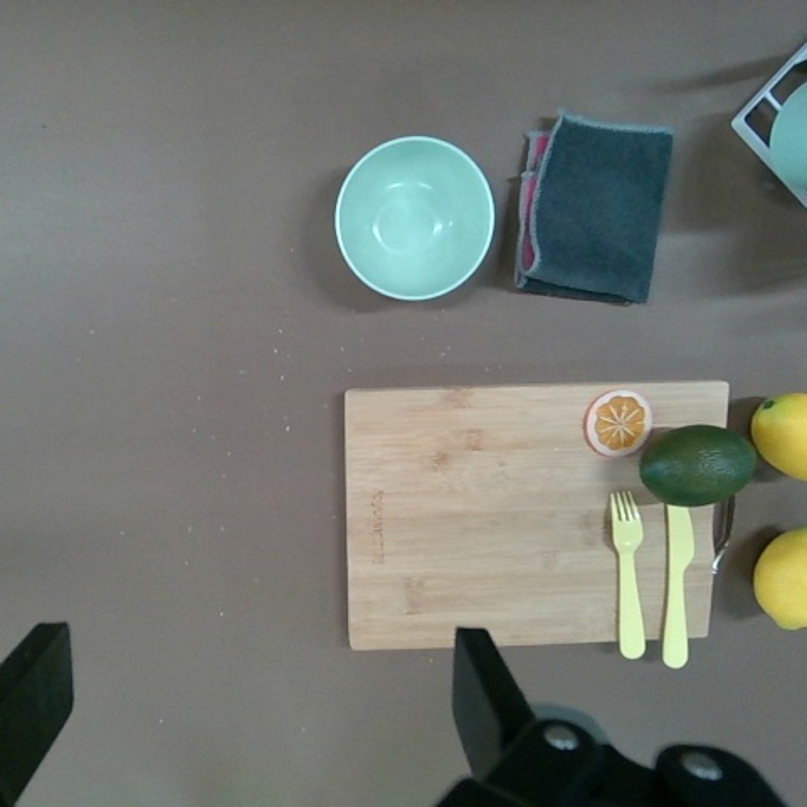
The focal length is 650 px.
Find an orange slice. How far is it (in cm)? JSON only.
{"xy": [621, 421], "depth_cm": 54.8}
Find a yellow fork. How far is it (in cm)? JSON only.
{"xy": [627, 572], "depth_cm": 57.1}
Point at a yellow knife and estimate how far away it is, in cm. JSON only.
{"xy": [680, 582], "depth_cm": 57.3}
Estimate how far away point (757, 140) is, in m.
0.52
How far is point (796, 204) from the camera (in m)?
0.54
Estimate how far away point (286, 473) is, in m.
0.57
